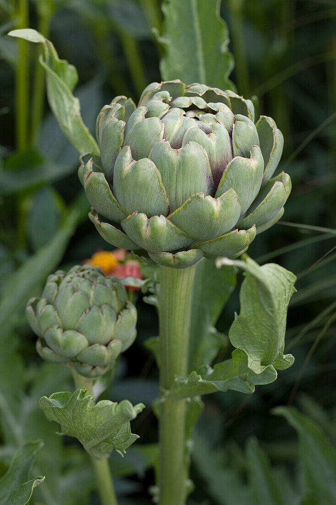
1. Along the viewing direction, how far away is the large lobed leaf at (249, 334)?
Close to 36 centimeters.
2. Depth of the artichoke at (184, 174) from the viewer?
Roughly 34 centimeters.
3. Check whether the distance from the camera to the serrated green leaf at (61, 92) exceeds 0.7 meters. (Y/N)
N
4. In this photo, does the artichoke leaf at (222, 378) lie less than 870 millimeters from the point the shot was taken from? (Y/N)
Y
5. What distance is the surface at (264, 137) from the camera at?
Around 38 centimeters.
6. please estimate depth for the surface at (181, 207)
About 34 centimeters.
